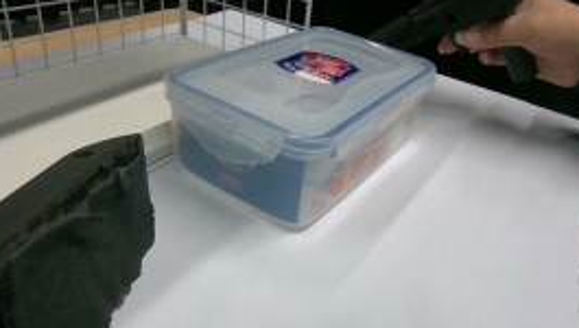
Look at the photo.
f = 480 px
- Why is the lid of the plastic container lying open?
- The lid isn't open; it is closed on top of the container.
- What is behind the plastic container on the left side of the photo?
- A white wire rack
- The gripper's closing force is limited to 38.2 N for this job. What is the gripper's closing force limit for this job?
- The closing force limit is 38.2 N.
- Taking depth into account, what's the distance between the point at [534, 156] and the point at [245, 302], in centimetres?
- Measured in 3D, the distance from the point at [534, 156] to the point at [245, 302] is 30 centimeters.
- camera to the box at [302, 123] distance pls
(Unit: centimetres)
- The depth at the box at [302, 123] is 27 centimeters.
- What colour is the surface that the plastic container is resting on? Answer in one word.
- White
